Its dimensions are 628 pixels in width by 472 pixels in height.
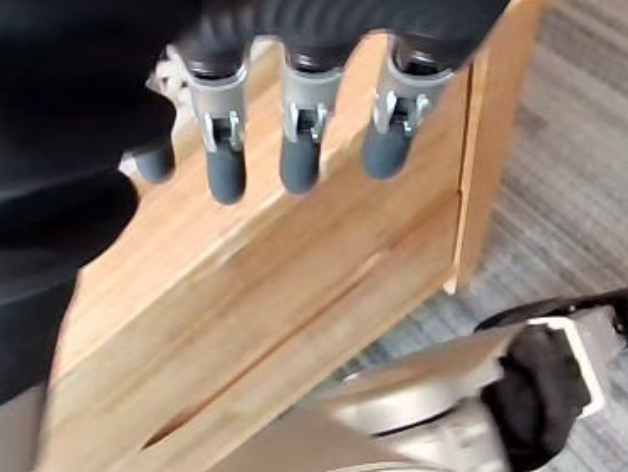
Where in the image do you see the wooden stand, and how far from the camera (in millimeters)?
(272, 272), 310 millimeters

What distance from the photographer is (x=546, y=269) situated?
61.3cm

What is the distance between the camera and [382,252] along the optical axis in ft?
1.311

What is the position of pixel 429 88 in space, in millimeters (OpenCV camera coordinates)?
(30, -39, 138)

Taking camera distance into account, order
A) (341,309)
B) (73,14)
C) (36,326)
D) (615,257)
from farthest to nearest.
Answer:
(615,257)
(341,309)
(36,326)
(73,14)

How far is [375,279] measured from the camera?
1.415 ft

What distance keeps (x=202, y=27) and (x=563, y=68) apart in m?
0.710

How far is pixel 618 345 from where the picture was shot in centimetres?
48.7

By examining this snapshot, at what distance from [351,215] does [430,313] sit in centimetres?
33.7

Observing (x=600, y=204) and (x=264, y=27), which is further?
(x=600, y=204)

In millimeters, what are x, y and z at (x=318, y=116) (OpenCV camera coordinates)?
(1, -41, 174)

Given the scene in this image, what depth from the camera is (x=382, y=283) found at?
1.474ft

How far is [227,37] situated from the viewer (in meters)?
0.079

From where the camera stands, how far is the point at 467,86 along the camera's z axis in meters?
0.289

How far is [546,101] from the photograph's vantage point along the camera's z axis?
0.665 m

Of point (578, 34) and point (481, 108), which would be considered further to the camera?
point (578, 34)

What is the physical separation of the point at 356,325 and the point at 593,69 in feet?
1.474

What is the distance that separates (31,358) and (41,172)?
0.039m
